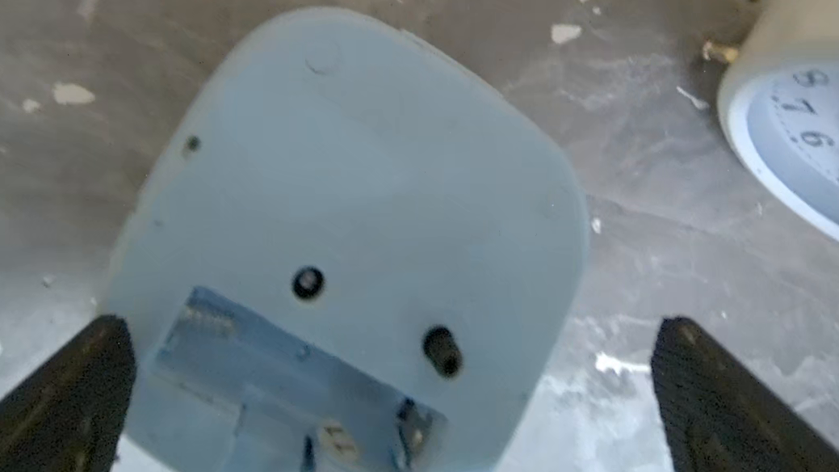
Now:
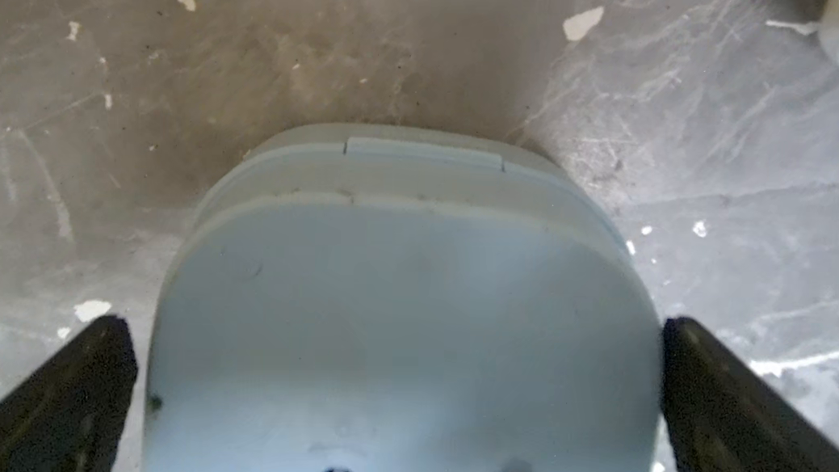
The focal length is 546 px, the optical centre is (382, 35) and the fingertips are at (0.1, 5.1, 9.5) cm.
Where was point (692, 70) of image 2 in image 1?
[624, 100]
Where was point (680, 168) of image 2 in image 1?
[597, 171]
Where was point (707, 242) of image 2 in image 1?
[599, 238]
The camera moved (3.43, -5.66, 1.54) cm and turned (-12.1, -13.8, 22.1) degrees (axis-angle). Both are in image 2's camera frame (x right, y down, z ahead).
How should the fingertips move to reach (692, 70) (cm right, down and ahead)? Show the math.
Same point in image 1: (624, 100)
Lens distortion: small
Without the rotation = (624, 100) rotated by (12.1, 13.8, -22.1) degrees = (792, -154)
Parallax in y = -154 − 70 = -224 px
Pixels from centre = -154 − 35 = -189 px
Depth = (focal length × move down − pixels from centre × move ahead) ÷ parallax = (546 × (-5.66) − (-189) × 1.54) ÷ (-224) = (-3090.36 − (-291.06)) ÷ (-224) = -2799.3 ÷ (-224) = 12.5 cm
Right of the camera = (x − centre x) × depth ÷ focal length = (692 − 382) × 12.5 ÷ 546 = 7.1 cm
Down from the camera = (y − centre y) × depth ÷ focal length = (70 − 35) × 12.5 ÷ 546 = 0.8 cm
Offset = (right, down, depth) − fingertips = (7.1, 0.8, 12.5) − (0.1, 5.1, 9.5) = (7.0, -4.3, 3.0) cm
If I closed now, would that point be between the fingertips? no
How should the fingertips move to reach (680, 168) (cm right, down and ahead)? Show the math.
Same point in image 1: (597, 171)
Lens distortion: small
Without the rotation = (597, 171) rotated by (12.1, 13.8, -22.1) degrees = (780, -63)
Parallax in y = -63 − 168 = -231 px
Pixels from centre = -63 − 35 = -98 px
Depth = (focal length × move down − pixels from centre × move ahead) ÷ parallax = (546 × (-5.66) − (-98) × 1.54) ÷ (-231) = (-3090.36 − (-150.92)) ÷ (-231) = -2939.44 ÷ (-231) = 12.7 cm
Right of the camera ≈ 6.9 cm
Down from the camera ≈ 2.9 cm
Offset = (right, down, depth) − fingertips = (6.9, 2.9, 12.7) − (0.1, 5.1, 9.5) = (6.8, -2.2, 3.2) cm
If I closed now, would that point be between the fingertips? no
